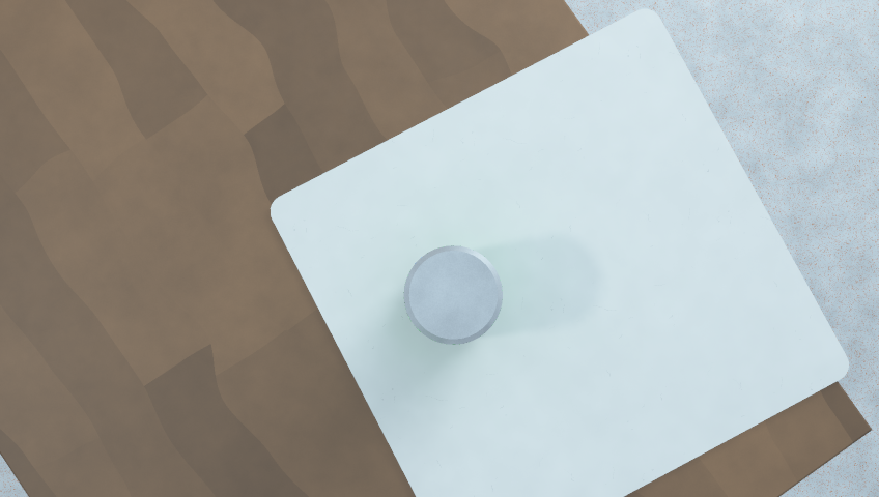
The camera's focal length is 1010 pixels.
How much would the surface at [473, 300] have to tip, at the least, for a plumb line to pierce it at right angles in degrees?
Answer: 0
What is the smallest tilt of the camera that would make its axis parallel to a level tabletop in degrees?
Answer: 86
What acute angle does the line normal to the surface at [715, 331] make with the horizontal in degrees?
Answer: 90
